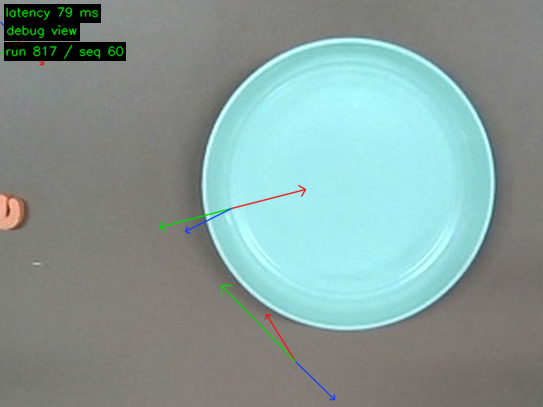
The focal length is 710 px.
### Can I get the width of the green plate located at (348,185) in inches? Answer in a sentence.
The green plate located at (348,185) is roughly 7.9 in across.

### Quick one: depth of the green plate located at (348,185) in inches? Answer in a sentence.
The estimated depth of the green plate located at (348,185) from the camera is 19.6 in.

